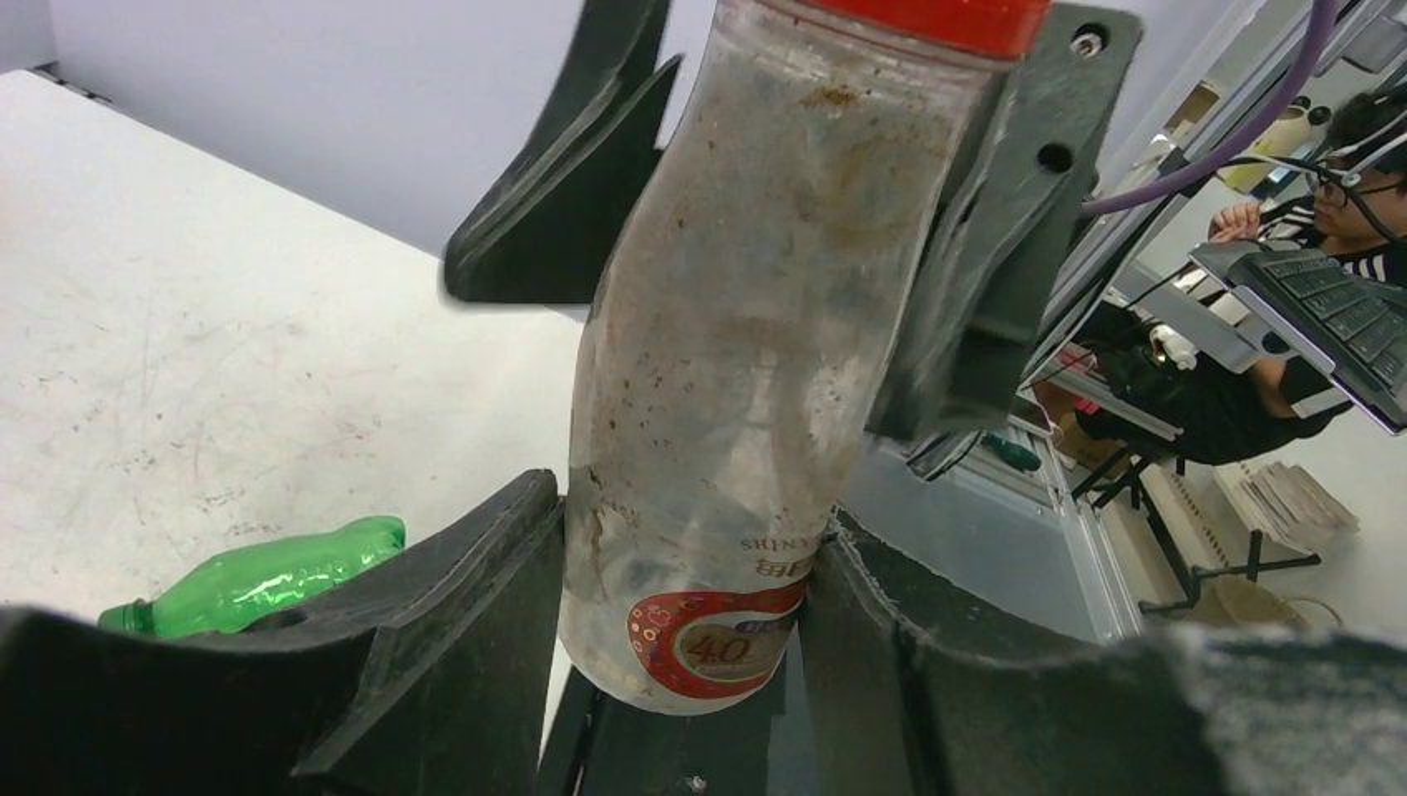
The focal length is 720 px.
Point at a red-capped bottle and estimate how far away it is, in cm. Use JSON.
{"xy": [764, 261], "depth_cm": 8.8}
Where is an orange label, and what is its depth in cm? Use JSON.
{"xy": [705, 634], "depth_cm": 11.9}
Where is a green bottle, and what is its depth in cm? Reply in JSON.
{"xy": [266, 576], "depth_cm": 40.4}
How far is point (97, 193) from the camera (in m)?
0.621
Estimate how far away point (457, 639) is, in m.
0.079
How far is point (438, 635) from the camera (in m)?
0.075
